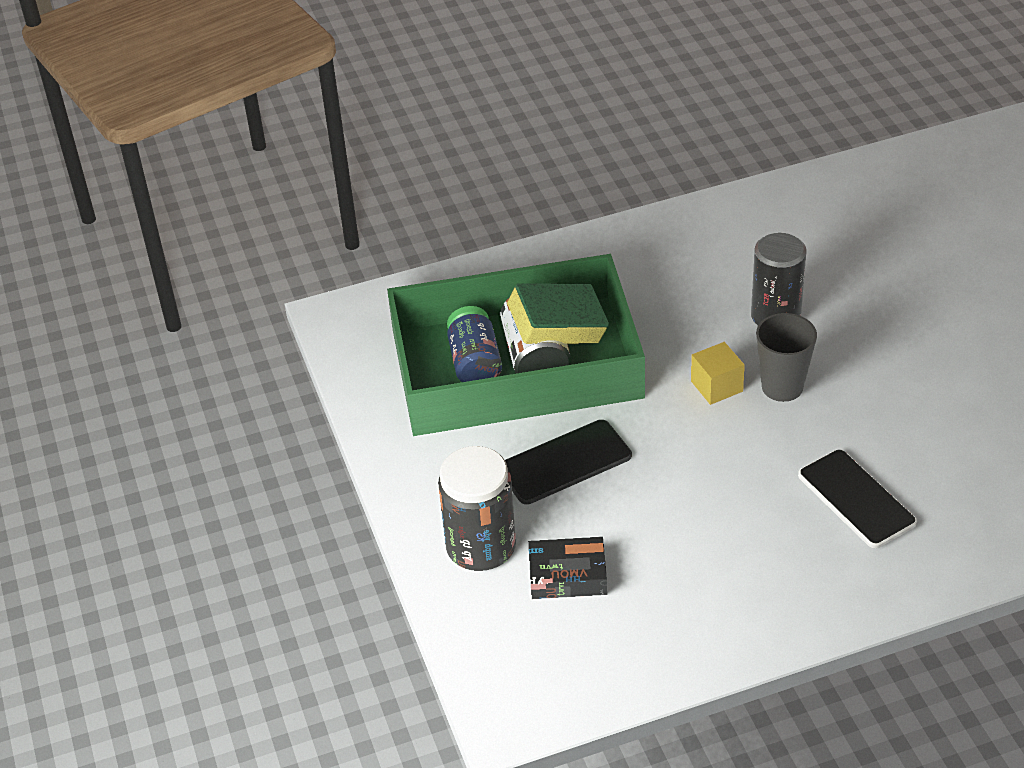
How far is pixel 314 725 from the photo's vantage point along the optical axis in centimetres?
272.7

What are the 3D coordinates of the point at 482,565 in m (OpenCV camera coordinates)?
(-0.034, 0.212, 2.134)

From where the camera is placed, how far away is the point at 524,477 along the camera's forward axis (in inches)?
88.10

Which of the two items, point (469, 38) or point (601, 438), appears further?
point (469, 38)

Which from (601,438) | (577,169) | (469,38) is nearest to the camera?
(601,438)

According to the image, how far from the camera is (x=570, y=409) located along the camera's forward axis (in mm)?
2323

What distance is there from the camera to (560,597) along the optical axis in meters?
2.114

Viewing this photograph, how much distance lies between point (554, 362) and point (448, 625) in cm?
40.3

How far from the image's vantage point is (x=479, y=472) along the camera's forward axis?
2.074 m

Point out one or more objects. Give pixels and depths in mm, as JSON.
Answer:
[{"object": "jar", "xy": [477, 508], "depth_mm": 2063}]

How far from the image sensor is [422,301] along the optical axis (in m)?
2.411

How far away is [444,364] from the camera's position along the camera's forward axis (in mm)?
2391

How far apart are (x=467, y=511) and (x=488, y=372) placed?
316mm

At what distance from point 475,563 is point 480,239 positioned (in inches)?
56.70

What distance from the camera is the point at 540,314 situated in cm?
229.0

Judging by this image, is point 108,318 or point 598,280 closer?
point 598,280

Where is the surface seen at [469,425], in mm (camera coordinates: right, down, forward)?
(-54, 53, 2311)

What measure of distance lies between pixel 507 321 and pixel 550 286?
7.7cm
